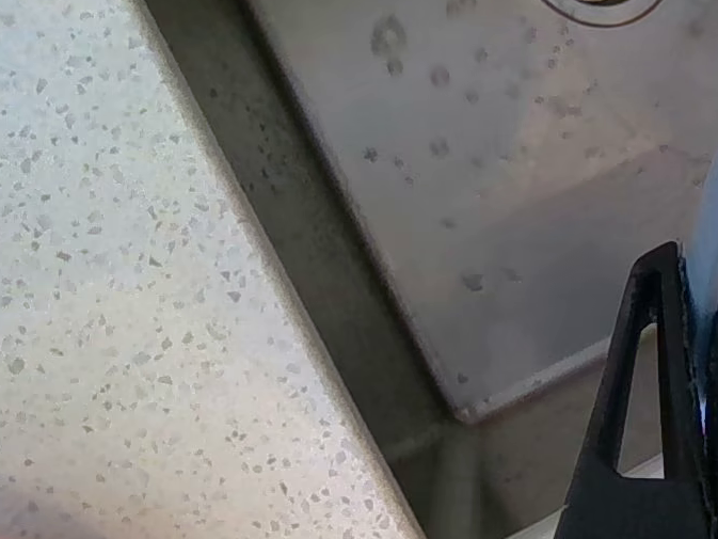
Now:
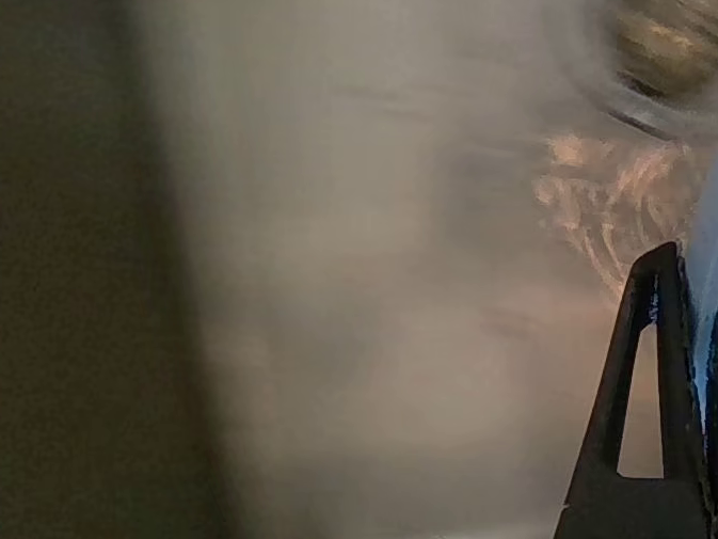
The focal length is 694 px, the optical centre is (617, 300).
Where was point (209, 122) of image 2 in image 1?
[327, 112]
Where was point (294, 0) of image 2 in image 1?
[354, 20]
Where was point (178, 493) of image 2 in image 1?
[389, 348]
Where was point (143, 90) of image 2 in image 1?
[284, 100]
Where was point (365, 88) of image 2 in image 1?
[415, 61]
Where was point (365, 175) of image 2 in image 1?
[434, 117]
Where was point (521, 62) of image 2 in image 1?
[507, 13]
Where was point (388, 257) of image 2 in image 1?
[467, 167]
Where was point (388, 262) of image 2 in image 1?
[468, 170]
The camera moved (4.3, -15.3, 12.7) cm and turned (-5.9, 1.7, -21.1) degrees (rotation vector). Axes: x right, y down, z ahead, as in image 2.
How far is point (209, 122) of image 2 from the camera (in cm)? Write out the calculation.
In image 1: (327, 112)
Lens distortion: small
Without the rotation = (327, 112) rotated by (5.9, -1.7, 21.1) degrees = (396, -71)
Disparity in y = -71 - 122 = -193 px
Pixels from centre = -71 - 300 = -371 px
Depth = (focal length * move down - pixels from centre * move ahead) / disparity = (694 * (-15.3) - (-371) * 12.7) / (-193) = (-10618.2 - (-4711.7)) / (-193) = -5906.5 / (-193) = 30.6 cm
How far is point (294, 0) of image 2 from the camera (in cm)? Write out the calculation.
In image 1: (354, 20)
Lens distortion: small
Without the rotation = (354, 20) rotated by (5.9, -1.7, 21.1) degrees = (456, -156)
Disparity in x = 456 - 294 = 162 px
Pixels from centre = 456 - 617 = -161 px
Depth = (focal length * move right - pixels from centre * move ahead) / disparity = (694 * 4.3 - (-161) * 12.7) / 162 = (2984.2 - (-2044.7)) / 162 = 5028.9 / 162 = 31.0 cm
